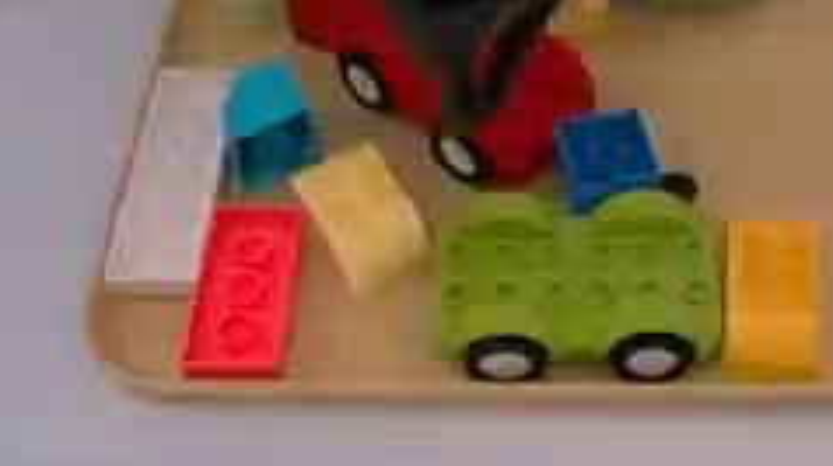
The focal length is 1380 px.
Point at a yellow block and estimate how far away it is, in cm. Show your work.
Location: (768, 254)
Endpoints: (771, 222), (771, 380)
Span in pixels = 380 - 222 = 158 px
Actual span: about 5.4 cm
Distance from the camera = focal length * actual span / span in pixels = 1380 * 5.4 / 158 = 47.2 cm
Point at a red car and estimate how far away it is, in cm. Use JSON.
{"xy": [341, 15], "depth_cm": 53.1}
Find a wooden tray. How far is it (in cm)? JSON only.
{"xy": [768, 103], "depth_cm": 54.8}
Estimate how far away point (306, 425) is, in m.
0.45
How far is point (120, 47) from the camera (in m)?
0.56
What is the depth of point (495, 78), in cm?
39.1
